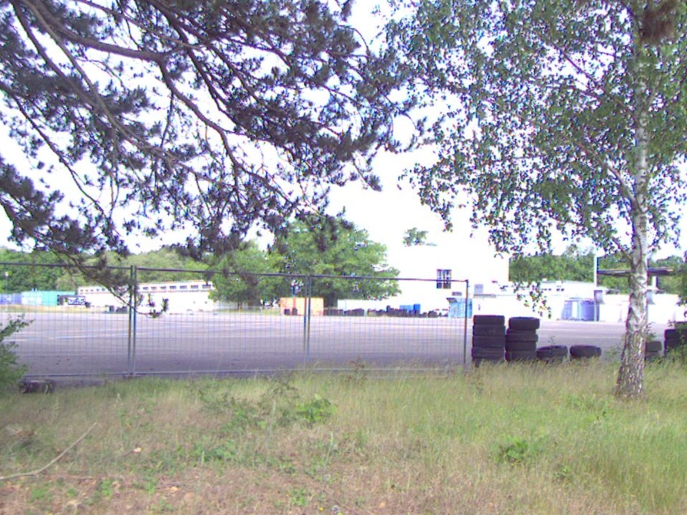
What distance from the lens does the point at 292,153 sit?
35.8ft

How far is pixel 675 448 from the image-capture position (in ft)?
20.1

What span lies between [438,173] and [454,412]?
412cm

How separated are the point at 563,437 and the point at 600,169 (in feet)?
25.9

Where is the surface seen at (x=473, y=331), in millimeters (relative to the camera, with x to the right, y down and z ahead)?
(2594, 1455, 15390)

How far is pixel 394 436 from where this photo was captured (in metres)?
6.68

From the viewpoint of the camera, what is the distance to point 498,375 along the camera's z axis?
10.4 meters

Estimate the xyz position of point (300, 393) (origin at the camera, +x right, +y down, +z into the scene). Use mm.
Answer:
(-543, 1615, 9253)

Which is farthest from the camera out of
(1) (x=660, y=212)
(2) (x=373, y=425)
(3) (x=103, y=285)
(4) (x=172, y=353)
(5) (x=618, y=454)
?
(4) (x=172, y=353)

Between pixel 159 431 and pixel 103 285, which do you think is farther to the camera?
pixel 103 285

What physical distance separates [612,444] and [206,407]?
396 cm

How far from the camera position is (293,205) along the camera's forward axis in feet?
39.0

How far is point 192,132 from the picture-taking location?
10140 mm

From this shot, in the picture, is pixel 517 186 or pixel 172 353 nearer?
pixel 517 186

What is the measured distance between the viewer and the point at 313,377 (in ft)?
35.5

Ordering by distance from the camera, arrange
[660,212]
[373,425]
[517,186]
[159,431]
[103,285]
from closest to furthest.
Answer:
[159,431], [373,425], [660,212], [103,285], [517,186]

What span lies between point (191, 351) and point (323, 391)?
1133cm

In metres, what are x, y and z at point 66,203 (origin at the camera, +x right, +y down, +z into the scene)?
(-3.77, -0.70, 10.05)

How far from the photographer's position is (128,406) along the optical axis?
7692mm

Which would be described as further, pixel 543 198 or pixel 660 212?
pixel 543 198

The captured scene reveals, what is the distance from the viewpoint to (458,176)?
439 inches

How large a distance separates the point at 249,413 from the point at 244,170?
449 centimetres

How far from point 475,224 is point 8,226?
708 cm
